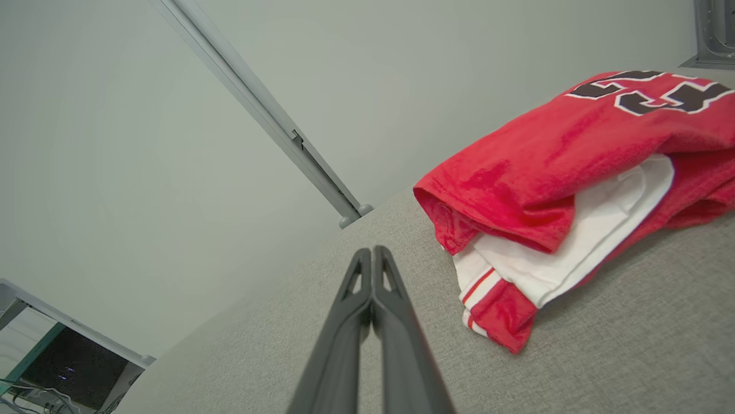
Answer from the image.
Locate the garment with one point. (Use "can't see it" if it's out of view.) <551, 190>
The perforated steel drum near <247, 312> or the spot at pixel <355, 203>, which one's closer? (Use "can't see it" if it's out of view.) can't see it
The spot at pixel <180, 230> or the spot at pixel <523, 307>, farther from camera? The spot at pixel <180, 230>
